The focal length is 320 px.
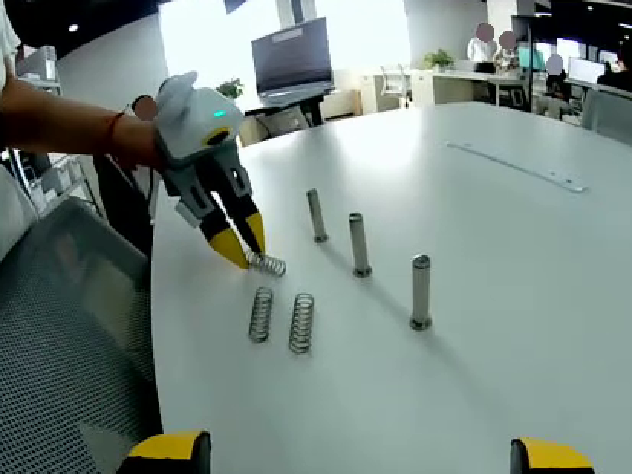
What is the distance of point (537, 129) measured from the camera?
0.70m

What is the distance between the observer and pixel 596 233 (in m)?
0.28

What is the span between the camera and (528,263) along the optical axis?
10.11 inches

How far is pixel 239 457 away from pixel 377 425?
0.09 m

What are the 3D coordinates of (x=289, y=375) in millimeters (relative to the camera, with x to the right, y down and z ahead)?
(-19, 94, 208)

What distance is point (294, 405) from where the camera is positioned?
186mm

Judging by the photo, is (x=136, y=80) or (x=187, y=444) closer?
(x=187, y=444)

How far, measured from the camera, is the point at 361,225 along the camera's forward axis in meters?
0.26

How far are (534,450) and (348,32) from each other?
202.24 inches

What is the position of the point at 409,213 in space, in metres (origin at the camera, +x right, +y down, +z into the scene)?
(0.110, -0.030, 0.373)

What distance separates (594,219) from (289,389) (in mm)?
409

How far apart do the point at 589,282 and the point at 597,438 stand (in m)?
0.16

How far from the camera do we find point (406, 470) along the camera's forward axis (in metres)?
0.14

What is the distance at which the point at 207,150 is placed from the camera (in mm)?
306

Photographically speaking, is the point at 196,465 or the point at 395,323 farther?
the point at 395,323

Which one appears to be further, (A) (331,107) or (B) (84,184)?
(A) (331,107)

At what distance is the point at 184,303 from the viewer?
0.993 ft

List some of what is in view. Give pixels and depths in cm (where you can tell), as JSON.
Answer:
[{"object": "pins", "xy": [358, 245], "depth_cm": 27.1}, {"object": "grey mesh chair", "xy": [14, 384]}]
